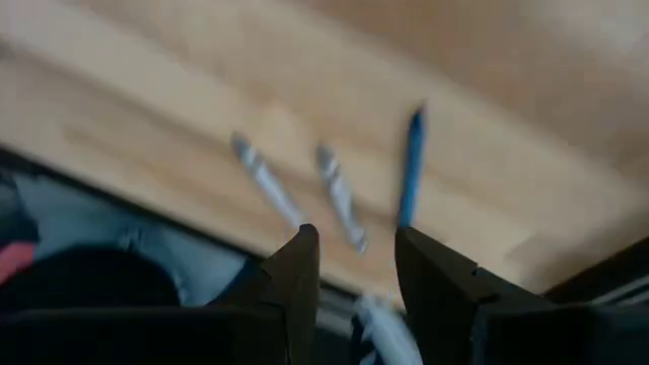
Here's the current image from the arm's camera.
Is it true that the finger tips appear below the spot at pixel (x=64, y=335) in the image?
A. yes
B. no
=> B.
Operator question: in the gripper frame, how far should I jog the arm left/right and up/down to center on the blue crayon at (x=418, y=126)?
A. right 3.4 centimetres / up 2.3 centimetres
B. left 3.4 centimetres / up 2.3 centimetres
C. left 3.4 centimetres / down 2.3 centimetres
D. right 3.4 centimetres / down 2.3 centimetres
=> A.
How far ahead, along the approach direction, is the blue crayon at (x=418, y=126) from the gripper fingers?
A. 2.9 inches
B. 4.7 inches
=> A.
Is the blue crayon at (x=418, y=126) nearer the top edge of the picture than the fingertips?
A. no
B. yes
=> B.
